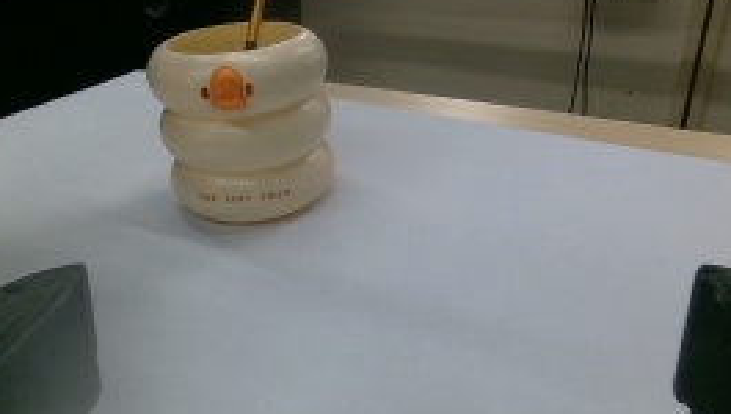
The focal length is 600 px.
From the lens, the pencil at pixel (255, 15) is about 37 cm away.
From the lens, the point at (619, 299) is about 27 cm away.
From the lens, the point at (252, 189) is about 33 cm away.
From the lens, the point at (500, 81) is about 158 cm away.
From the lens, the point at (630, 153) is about 41 cm away.
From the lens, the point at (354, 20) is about 172 cm away.
